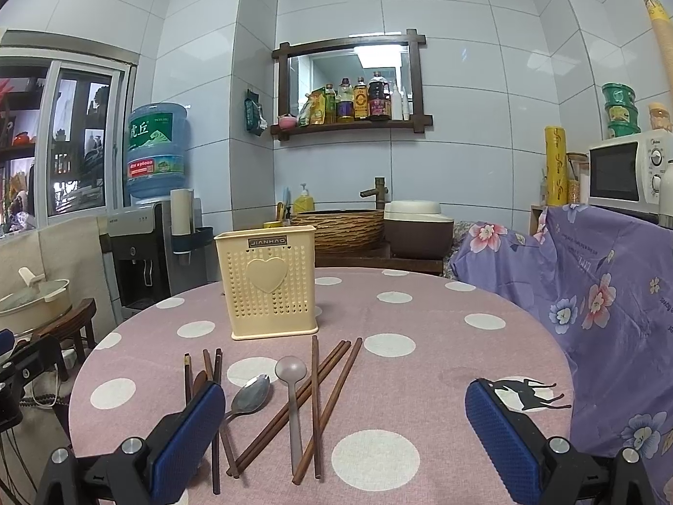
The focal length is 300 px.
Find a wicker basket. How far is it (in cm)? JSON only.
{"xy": [356, 229], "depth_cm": 102.6}
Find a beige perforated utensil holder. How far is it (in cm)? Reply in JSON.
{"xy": [266, 267], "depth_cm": 40.0}
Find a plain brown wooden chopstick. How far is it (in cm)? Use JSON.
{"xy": [309, 451], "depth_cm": 22.1}
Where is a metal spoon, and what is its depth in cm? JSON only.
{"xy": [291, 370], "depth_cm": 32.5}
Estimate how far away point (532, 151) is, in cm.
110.4
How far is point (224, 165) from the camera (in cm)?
104.3
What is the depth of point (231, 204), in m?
1.10
